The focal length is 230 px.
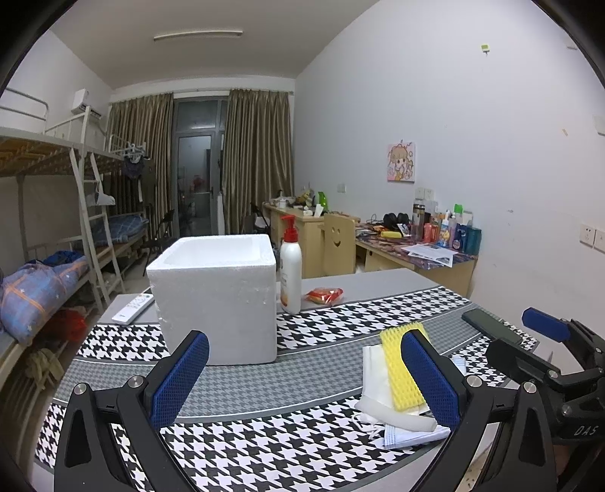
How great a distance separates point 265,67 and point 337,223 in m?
3.46

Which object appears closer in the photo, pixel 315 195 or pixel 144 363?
pixel 144 363

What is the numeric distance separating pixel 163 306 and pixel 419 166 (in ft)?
5.42

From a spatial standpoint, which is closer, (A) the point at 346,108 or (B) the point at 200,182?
(A) the point at 346,108

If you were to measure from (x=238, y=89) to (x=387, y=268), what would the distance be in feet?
12.74

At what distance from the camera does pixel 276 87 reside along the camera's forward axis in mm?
3243

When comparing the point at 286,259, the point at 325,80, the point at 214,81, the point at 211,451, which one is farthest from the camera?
the point at 214,81

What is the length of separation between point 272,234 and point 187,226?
5.490 ft

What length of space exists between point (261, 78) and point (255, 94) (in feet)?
1.24

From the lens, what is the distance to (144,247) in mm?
2693

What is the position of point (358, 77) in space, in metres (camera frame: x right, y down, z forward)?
(0.552, -1.888, 1.760)

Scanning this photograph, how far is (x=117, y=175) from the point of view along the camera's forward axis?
2.71 metres

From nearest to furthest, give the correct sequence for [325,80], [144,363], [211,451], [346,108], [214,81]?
[211,451]
[144,363]
[346,108]
[325,80]
[214,81]

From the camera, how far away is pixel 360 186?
6.814 feet

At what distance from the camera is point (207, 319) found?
28.5cm

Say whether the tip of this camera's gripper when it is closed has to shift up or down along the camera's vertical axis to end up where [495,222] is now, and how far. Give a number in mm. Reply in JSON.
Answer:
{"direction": "up", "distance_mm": 250}

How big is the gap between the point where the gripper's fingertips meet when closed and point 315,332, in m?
0.30

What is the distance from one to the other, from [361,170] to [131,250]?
10.140 feet

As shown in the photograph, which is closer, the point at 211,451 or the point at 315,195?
the point at 211,451

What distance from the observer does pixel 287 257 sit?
1.460ft

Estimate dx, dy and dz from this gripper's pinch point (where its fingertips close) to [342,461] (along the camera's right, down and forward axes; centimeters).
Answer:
(4.0, 17.3, 4.7)

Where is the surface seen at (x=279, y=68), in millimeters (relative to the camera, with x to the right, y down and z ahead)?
(-414, -3266, 2880)

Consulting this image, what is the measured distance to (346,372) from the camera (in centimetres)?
31.7

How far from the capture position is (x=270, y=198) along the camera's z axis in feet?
12.55

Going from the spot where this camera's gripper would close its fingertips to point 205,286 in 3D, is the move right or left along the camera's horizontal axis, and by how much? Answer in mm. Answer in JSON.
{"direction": "left", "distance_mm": 122}

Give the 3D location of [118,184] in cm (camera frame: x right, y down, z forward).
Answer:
(-305.4, -130.4, 275.6)

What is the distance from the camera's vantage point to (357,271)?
4.267ft
